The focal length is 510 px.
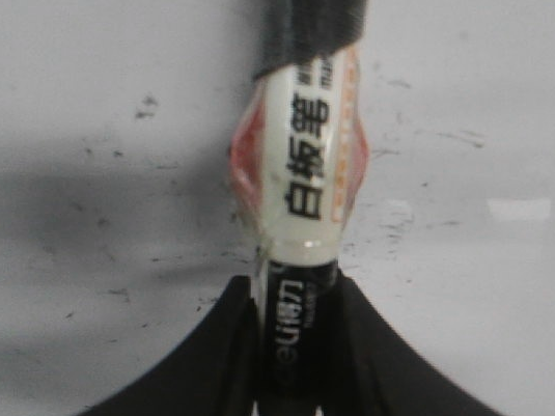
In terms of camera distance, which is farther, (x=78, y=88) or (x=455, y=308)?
(x=455, y=308)

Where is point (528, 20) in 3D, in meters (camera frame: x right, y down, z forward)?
(0.052, -0.039, 0.103)

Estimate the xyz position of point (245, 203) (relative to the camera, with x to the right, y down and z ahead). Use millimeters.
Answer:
(-7, -1, 106)

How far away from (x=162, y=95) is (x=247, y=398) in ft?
0.224

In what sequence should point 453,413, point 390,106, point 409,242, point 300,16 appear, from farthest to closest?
1. point 409,242
2. point 390,106
3. point 300,16
4. point 453,413

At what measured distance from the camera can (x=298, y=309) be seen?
103 mm

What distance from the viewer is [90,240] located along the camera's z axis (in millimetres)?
146

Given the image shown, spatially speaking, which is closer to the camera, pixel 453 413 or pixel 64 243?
pixel 453 413

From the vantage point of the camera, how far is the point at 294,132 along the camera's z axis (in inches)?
3.77

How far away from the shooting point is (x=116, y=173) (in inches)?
5.19

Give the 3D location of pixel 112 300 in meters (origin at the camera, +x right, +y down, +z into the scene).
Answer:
(-0.051, 0.029, 0.162)

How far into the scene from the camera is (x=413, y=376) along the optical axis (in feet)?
0.258

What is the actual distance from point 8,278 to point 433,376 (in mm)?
131

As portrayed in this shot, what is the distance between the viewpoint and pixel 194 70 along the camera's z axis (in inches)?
4.46

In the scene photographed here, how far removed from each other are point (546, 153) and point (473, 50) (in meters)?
0.034

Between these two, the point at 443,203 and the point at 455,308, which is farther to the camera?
the point at 455,308

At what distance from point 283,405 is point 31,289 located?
0.094m

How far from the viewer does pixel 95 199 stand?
137 millimetres

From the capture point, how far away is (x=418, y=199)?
132 mm

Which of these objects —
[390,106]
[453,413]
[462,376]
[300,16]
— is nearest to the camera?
[453,413]

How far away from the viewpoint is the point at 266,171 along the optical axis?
0.099 meters

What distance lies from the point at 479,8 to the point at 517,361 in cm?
12.3

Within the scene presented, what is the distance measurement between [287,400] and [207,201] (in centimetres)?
5.5
